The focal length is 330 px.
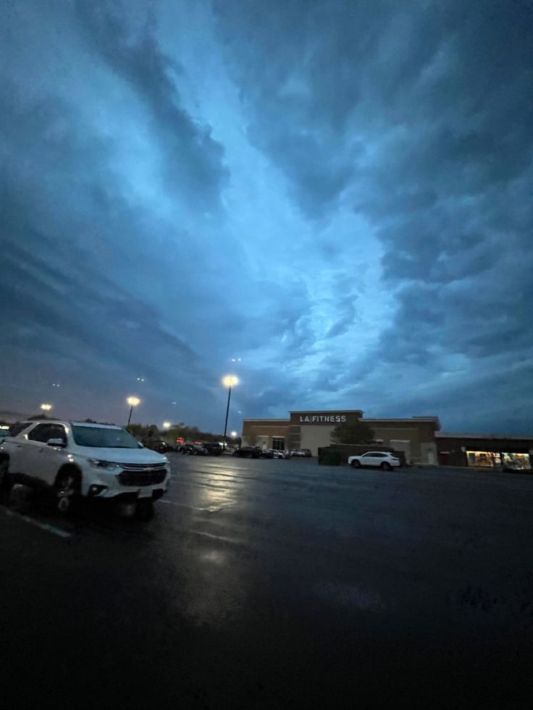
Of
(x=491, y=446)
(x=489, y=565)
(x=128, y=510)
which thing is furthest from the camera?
(x=491, y=446)

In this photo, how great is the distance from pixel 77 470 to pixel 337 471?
20753 millimetres

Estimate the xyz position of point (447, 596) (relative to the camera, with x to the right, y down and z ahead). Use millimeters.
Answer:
(1832, 2452, 3334)

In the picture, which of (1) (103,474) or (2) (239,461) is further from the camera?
(2) (239,461)

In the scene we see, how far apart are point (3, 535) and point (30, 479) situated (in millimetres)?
2434

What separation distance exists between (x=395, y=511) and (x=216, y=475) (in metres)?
8.53

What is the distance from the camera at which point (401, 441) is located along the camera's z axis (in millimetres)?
64688

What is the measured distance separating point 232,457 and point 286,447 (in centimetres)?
4001

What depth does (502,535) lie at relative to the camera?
5957mm

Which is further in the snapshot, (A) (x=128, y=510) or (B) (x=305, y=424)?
(B) (x=305, y=424)

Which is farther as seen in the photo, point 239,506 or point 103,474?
point 239,506

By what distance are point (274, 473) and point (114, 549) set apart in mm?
13904

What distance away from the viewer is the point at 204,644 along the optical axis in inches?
92.8

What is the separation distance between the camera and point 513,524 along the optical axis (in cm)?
702

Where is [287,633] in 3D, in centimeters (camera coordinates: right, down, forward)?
(16, 214, 253)

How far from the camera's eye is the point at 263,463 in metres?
28.6

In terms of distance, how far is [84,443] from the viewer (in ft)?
20.4

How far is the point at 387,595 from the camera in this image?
3299 millimetres

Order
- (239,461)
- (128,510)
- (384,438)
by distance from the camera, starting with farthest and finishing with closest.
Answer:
(384,438)
(239,461)
(128,510)

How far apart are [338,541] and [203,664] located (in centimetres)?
340

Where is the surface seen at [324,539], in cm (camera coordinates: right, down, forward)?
(90, 288, 513)

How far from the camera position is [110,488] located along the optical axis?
5.39 m

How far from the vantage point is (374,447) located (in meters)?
41.4
